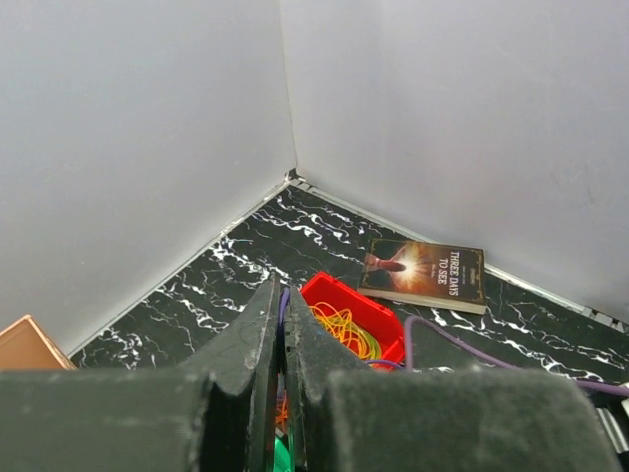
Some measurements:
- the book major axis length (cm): 20.2
